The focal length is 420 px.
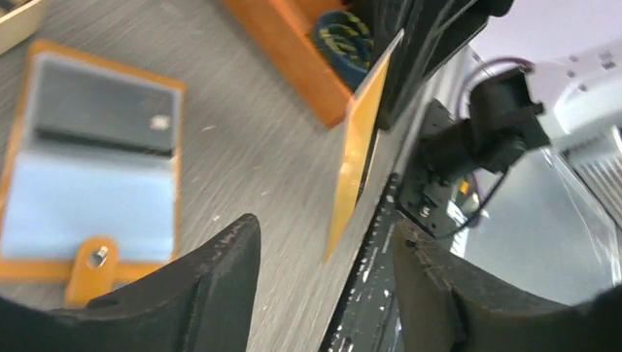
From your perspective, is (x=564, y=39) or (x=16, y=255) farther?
(x=564, y=39)

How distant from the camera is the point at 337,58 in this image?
1.257ft

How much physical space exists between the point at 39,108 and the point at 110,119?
0.04 metres

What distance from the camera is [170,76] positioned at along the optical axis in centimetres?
34.6

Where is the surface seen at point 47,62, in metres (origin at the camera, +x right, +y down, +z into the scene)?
(-0.171, -0.074, 0.278)

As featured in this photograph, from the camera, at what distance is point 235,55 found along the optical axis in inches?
15.55

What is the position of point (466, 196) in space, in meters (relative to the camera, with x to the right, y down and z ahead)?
(0.201, 0.027, 0.532)

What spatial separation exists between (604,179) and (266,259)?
0.73 meters

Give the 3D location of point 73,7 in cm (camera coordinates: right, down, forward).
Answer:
(-17.7, -12.6, 31.8)

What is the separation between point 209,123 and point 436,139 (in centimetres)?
26.8

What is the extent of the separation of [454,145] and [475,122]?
0.147 feet

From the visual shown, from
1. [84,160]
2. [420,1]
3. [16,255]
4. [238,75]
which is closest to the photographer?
[420,1]

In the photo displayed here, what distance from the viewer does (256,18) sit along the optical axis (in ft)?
1.31

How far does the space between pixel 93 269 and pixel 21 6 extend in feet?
0.55

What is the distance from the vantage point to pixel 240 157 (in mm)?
359

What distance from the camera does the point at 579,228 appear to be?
725 mm

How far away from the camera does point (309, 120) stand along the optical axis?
0.42m

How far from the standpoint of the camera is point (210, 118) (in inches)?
13.94

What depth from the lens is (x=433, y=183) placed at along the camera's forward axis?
48.8cm

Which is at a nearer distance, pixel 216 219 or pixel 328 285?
pixel 216 219

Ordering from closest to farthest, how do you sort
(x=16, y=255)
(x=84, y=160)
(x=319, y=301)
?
(x=16, y=255) → (x=84, y=160) → (x=319, y=301)

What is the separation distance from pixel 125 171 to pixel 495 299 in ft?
0.88
